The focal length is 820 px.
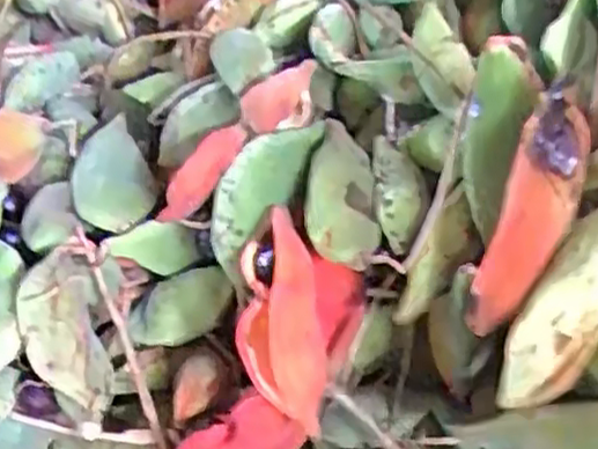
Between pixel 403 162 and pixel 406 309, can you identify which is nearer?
pixel 406 309

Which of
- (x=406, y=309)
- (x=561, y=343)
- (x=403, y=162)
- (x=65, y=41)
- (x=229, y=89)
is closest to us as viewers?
(x=561, y=343)

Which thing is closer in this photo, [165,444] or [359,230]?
[359,230]

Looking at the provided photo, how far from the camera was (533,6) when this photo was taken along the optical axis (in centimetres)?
46.0

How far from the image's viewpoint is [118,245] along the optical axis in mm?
473

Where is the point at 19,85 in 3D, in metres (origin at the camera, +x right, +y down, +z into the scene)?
(-0.203, -0.101, 0.593)

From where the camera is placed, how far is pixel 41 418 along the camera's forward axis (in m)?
0.451

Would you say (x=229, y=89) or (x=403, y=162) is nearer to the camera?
(x=403, y=162)

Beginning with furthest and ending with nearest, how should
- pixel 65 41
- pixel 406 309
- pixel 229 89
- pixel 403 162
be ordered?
pixel 65 41 → pixel 229 89 → pixel 403 162 → pixel 406 309

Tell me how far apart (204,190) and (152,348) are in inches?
4.02

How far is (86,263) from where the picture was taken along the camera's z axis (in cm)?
46.2

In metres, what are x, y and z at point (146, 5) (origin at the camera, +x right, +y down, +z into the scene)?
(-0.126, -0.181, 0.676)

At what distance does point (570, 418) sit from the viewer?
341mm

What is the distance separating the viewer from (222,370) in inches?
17.96

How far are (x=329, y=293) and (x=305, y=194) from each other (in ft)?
0.175

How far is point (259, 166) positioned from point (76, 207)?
13.2cm

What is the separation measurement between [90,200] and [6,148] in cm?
7.7

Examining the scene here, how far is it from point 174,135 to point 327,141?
0.386 feet

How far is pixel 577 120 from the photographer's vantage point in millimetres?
330

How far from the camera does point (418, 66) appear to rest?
43.6 centimetres

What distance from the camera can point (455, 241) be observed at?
38.0 cm

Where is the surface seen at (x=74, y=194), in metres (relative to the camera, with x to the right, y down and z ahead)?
(-0.138, -0.018, 0.503)

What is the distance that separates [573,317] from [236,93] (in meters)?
0.245
